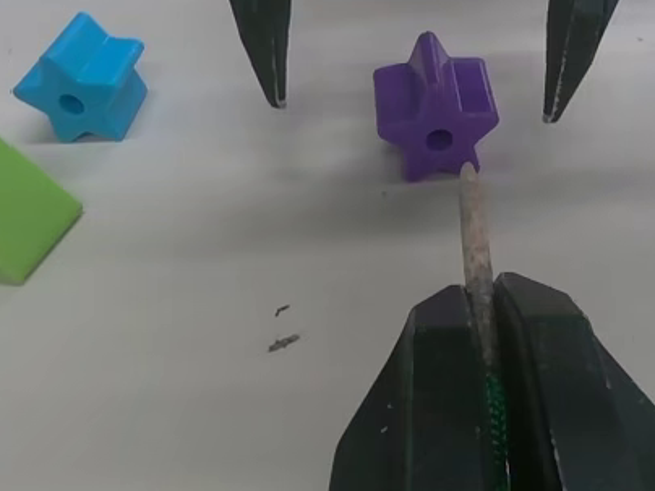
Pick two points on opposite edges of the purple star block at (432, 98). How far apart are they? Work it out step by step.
True span ≈ 3.9 cm
Edge pixels: (418, 38), (450, 176)
Apparent span = √((450 − 418)² + (176 − 38)²) = 142 px
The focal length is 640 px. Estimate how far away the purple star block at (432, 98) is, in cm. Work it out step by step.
Depth = focal length × true span ÷ apparent span = 640 × 3.9 ÷ 142 = 17.6 cm
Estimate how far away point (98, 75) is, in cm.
19.6
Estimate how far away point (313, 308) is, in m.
0.16
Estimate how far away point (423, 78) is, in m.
0.17
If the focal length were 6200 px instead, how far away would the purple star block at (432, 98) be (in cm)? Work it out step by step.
Depth = focal length × true span ÷ apparent span = 6200 × 3.9 ÷ 142 = 170.3 cm
